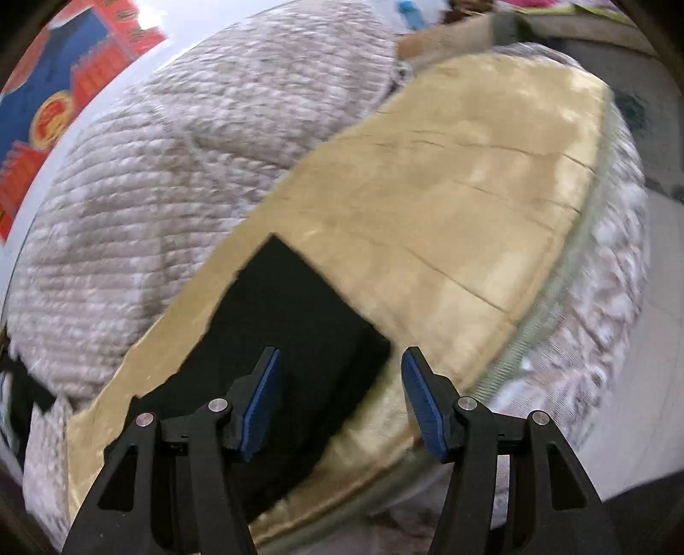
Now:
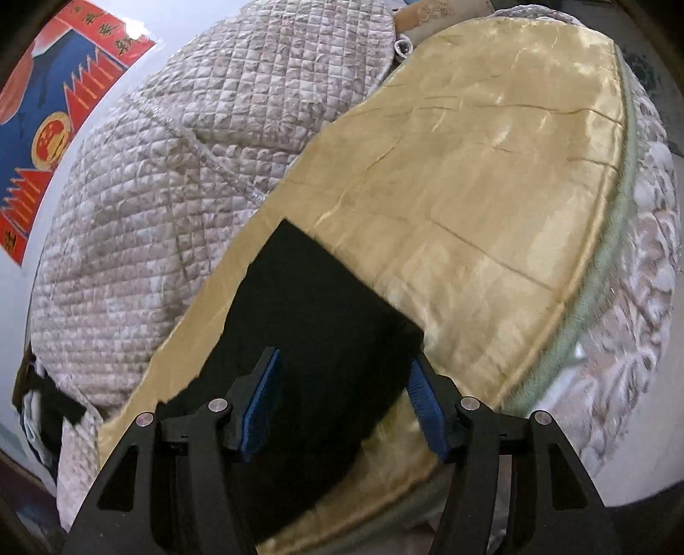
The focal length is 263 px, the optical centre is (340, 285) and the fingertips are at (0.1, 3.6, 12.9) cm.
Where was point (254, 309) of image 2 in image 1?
[241, 313]
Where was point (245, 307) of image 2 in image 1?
[232, 311]
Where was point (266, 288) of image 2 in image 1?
[249, 295]
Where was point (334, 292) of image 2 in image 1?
[317, 304]
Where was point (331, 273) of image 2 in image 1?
[313, 287]
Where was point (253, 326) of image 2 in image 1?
[239, 328]
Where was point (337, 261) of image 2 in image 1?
[319, 276]
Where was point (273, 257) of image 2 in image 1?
[261, 267]
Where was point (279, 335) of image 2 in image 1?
[260, 339]
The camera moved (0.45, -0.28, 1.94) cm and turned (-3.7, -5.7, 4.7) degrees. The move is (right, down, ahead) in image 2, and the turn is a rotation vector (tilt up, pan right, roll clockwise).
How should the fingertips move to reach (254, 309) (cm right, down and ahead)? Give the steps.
Same point in image 1: (241, 313)
Lens distortion: too large to triangulate
Depth ≈ 18.3 cm
Right of the camera ≈ -6.2 cm
Down from the camera ≈ 1.7 cm
Offset = (right, down, depth) − fingertips = (-6.2, 1.7, 18.3) − (0.1, 3.6, 12.9) = (-6.3, -1.9, 5.4) cm
Would closing now pinch that exact spot? no
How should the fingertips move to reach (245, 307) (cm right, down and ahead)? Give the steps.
Same point in image 1: (232, 311)
Lens distortion: too large to triangulate
Depth ≈ 19.4 cm
Right of the camera ≈ -7.3 cm
Down from the camera ≈ 1.7 cm
Offset = (right, down, depth) − fingertips = (-7.3, 1.7, 19.4) − (0.1, 3.6, 12.9) = (-7.4, -1.9, 6.5) cm
Would closing now pinch that exact spot? no
